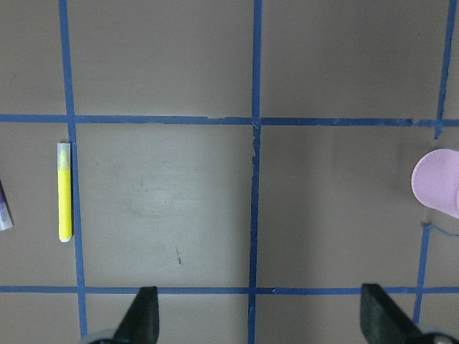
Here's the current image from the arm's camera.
The purple pen @ (5,221) — depth? Roughly 44.4cm
I'm aiming for the purple pen @ (5,221): left or right from here? Left
